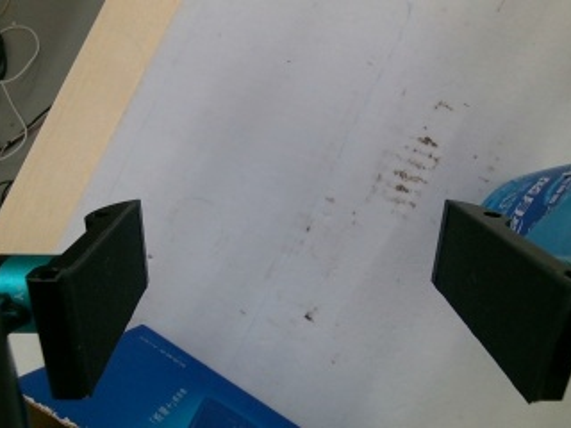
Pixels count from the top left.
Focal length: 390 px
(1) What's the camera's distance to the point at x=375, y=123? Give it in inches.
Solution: That's 13.5 inches.
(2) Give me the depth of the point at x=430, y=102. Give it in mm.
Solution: I'd estimate 339 millimetres.
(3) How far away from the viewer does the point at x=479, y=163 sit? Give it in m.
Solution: The point at x=479, y=163 sits about 0.332 metres away.
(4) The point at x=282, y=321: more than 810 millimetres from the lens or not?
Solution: No
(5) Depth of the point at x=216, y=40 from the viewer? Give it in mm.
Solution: 360 millimetres, roughly.
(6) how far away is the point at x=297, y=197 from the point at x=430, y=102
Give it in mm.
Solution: 139 millimetres or so.
